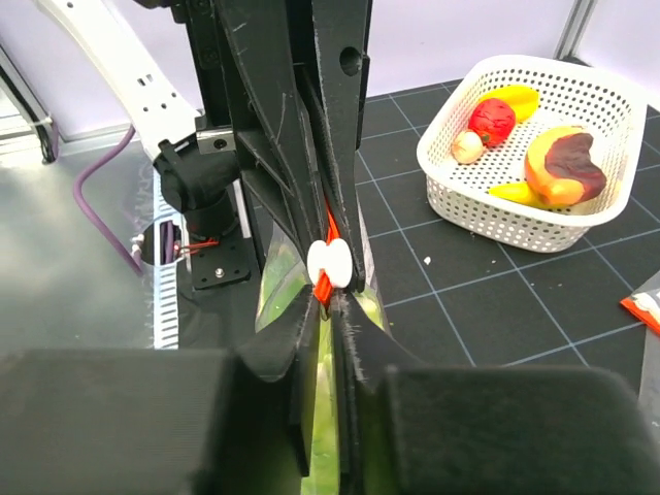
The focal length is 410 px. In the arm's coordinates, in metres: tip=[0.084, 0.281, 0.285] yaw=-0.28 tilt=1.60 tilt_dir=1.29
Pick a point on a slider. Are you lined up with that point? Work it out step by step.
Slider: pixel (332, 263)
Where the gripper would land if it went straight down: (324, 295)
Gap right in the image ≈ 0.004 m
Gap up in the image ≈ 0.002 m
Image right, in the arm's axes = (cos(yaw), sin(yaw)) = (cos(-0.28), sin(-0.28)) = (0.961, -0.276)
Image up, in the arm's axes = (-sin(yaw), cos(yaw)) = (0.276, 0.961)
Move = gap right × image right + gap up × image up = 0.004 × (0.961, -0.276) + 0.002 × (0.276, 0.961) = (0.004, 0.001) m
Goal = tip + move = (0.084, 0.281) + (0.004, 0.001) = (0.088, 0.282) m
Length of the move = √(0.004² + 0.001²) = 0.004 m
Lined up (within 0.02 m)? 0.004 < 0.02, so yes
